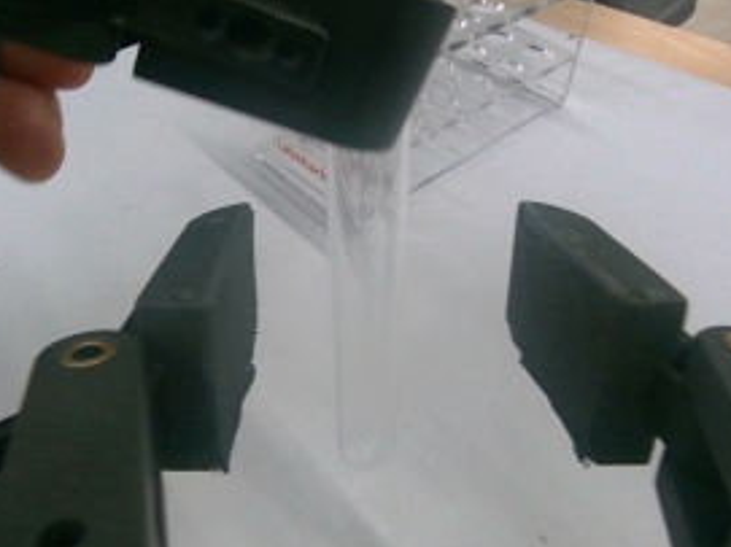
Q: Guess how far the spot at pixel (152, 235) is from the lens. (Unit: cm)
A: 26
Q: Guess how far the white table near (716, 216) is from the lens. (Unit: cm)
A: 26
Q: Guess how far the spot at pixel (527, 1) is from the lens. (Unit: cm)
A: 26
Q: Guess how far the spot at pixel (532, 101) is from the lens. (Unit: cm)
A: 32
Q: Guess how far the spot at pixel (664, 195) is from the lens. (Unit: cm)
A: 27
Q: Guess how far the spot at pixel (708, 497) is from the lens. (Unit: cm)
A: 7
